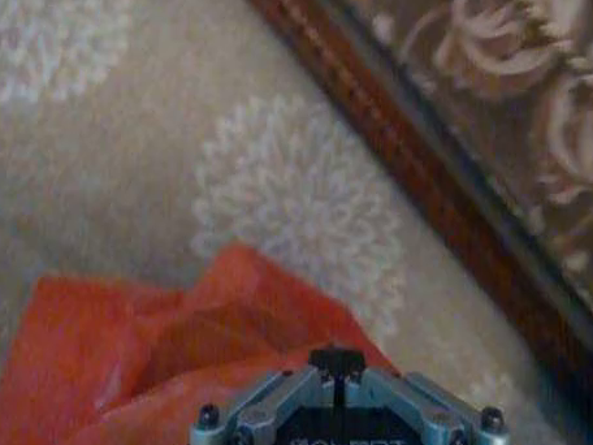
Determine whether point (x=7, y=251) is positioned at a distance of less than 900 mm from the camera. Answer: Yes.
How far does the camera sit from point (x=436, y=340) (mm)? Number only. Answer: 839
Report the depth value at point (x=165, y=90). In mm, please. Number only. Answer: 731
